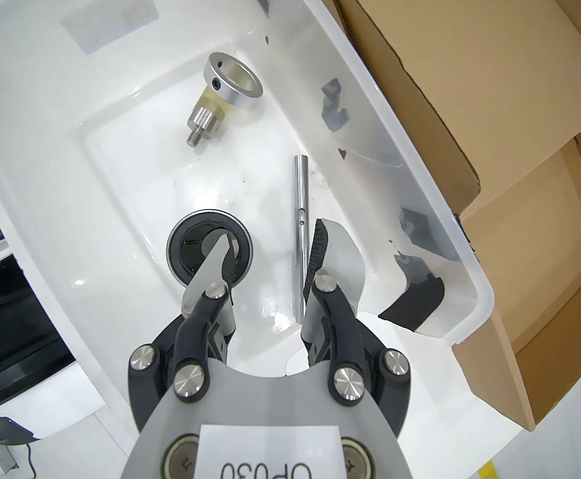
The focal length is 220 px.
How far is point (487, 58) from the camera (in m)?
0.17
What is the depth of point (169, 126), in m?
0.19
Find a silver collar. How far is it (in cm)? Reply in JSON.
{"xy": [218, 75], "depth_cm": 15.4}
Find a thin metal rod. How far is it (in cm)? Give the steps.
Position in the image: (301, 199)
Edges: (300, 323), (302, 154)
Apparent span = sqrt((302 - 300)^2 + (323 - 154)^2) = 169 px
Actual span: about 15.9 cm
Distance from the camera = focal length * actual span / apparent span = 220 * 15.9 / 169 = 20.7 cm
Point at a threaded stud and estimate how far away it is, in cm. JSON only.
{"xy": [204, 119], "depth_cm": 17.3}
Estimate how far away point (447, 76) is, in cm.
16.6
